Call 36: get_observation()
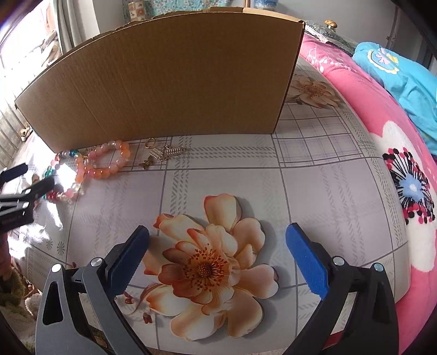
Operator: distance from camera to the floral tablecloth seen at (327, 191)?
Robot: 12.0 cm
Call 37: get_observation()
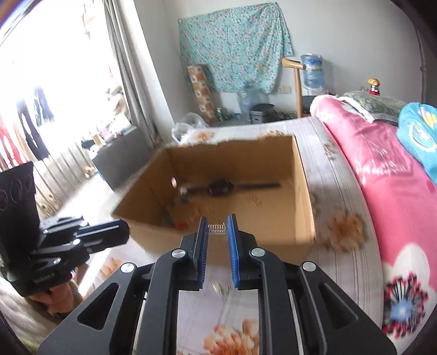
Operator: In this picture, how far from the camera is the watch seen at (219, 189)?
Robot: 37.0 cm
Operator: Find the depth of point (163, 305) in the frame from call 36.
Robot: 8.8 cm
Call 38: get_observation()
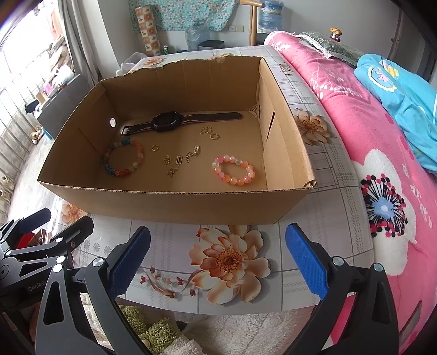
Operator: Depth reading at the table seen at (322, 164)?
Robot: 21.8 cm
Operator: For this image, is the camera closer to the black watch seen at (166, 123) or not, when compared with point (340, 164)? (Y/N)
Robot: N
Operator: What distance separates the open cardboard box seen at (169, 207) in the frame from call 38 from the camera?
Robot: 13.5 cm
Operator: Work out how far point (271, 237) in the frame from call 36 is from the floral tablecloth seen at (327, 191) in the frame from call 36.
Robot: 6.4 cm
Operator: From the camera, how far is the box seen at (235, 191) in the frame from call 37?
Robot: 36.9 cm
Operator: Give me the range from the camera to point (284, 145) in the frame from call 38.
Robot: 14.7 cm
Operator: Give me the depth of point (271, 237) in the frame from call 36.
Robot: 11.1 cm
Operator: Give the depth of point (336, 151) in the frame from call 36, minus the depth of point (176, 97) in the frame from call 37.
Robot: -160.0 cm
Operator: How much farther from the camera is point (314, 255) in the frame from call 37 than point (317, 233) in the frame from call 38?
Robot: 3.4 cm
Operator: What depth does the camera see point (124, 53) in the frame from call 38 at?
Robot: 119.5 cm
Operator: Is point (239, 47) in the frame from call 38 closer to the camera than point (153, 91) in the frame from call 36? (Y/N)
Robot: N
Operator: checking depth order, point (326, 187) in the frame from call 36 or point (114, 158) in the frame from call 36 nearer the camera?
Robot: point (326, 187) in the frame from call 36
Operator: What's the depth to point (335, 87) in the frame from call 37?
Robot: 135.0 cm
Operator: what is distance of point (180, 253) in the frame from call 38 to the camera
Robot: 18.8 cm
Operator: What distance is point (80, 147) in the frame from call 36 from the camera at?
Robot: 15.5 cm
